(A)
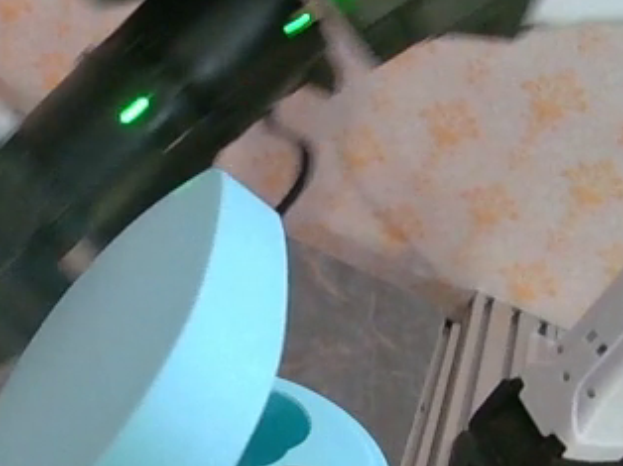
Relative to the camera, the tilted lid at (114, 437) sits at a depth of 5.3cm.
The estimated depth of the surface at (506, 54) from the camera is 74.2cm.
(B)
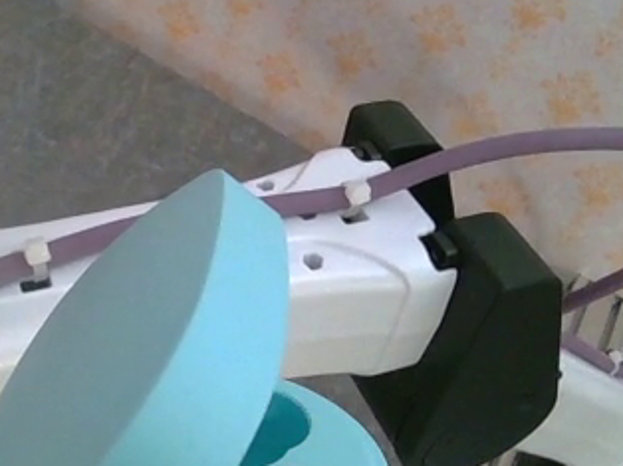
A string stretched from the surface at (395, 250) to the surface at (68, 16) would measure 79.8cm.
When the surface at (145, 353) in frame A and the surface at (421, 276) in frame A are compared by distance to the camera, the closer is the surface at (145, 353) in frame A.
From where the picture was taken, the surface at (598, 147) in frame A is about 76.0cm away.
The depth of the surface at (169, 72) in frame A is 24.1cm.
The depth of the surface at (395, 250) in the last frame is 23.6cm.
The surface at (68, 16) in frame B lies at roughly 91.9cm from the camera.
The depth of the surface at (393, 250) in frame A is 86.9cm.
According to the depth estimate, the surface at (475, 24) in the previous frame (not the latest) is 26.3cm from the camera.
